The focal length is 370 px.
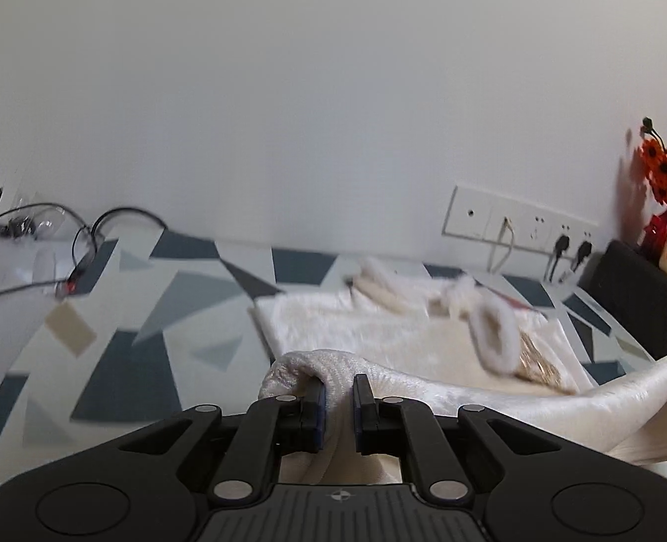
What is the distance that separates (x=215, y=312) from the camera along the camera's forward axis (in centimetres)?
43.3

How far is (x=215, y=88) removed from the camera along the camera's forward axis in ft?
1.636

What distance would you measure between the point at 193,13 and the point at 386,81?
0.326 m

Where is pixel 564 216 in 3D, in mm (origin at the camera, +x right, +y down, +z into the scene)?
(504, -129, 694)

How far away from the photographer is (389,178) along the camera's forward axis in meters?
0.610

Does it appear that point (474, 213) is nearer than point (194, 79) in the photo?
No

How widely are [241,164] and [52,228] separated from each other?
14.37 inches

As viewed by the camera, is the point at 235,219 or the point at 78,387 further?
the point at 235,219

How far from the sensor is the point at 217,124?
526 mm

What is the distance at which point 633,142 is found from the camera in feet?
2.099

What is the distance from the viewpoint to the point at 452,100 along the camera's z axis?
1.845ft

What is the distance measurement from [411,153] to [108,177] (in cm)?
51.0

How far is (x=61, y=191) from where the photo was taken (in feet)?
1.683

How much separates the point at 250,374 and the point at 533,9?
76.9 centimetres

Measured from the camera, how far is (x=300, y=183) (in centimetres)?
59.0

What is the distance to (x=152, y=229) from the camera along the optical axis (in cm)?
57.3

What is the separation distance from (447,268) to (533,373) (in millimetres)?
324

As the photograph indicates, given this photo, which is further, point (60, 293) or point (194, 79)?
point (194, 79)

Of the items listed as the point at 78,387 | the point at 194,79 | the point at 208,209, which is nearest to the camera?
the point at 78,387

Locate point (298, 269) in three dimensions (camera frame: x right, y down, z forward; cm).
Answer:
(-5.4, -0.2, 56.8)

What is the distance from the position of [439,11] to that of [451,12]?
22 millimetres

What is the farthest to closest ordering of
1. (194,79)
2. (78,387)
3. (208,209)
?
(208,209)
(194,79)
(78,387)

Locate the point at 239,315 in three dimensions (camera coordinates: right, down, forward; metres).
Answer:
(-0.114, 0.053, 0.438)
